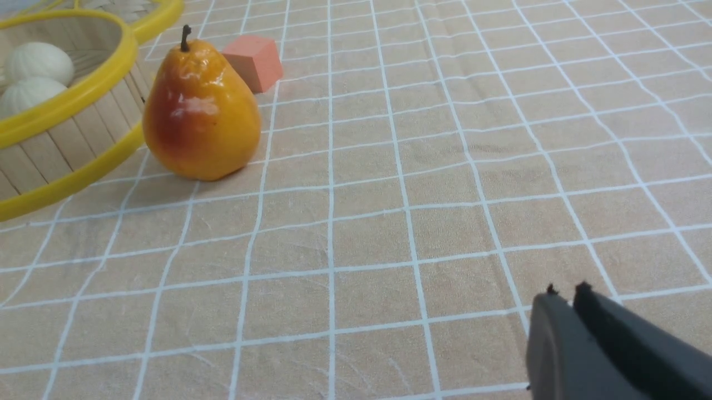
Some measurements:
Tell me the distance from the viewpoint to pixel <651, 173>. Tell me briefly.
31.8 centimetres, roughly.

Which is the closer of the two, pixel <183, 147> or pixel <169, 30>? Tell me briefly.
Going with pixel <183, 147>.

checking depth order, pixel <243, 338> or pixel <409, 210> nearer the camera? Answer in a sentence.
It looks like pixel <243, 338> is nearer.

